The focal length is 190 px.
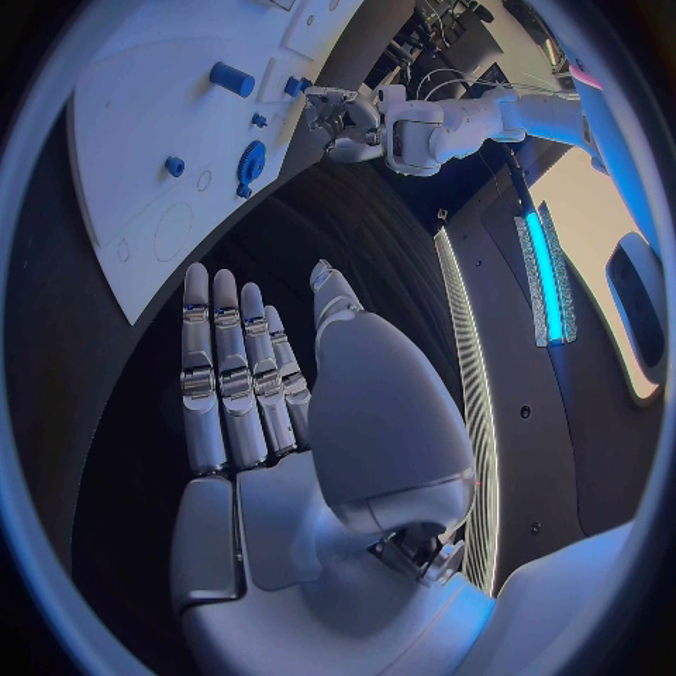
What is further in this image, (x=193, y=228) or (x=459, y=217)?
(x=459, y=217)

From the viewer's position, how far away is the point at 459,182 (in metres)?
2.065

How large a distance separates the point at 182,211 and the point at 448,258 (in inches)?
102.66

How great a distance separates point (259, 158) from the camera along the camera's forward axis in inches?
9.04

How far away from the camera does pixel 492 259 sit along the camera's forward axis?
143.7 centimetres

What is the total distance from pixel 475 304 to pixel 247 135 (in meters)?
1.912

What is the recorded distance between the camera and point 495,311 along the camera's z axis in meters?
1.241

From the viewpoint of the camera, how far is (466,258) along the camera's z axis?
5.862 ft

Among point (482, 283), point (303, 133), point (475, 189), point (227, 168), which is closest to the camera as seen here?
point (227, 168)

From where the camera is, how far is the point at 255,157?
0.727 feet

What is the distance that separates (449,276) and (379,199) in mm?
1069

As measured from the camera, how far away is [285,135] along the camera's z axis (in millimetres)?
281

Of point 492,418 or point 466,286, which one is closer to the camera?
point 492,418

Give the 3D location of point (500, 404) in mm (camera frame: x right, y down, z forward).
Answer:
(1112, 355, 937)

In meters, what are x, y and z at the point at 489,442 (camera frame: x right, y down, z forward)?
(0.993, 0.534, 0.891)

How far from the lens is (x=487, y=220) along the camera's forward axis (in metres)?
1.644

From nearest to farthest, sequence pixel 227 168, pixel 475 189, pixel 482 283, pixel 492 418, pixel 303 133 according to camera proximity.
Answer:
pixel 227 168 → pixel 303 133 → pixel 492 418 → pixel 482 283 → pixel 475 189

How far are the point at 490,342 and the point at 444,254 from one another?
1.383 m

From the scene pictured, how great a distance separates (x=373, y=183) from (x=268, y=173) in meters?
1.993

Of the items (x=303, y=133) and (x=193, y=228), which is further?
(x=303, y=133)

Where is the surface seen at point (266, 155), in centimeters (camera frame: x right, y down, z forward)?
(-12.0, -26.6, 27.1)

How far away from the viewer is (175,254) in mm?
185

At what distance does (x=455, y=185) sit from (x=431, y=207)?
481 millimetres
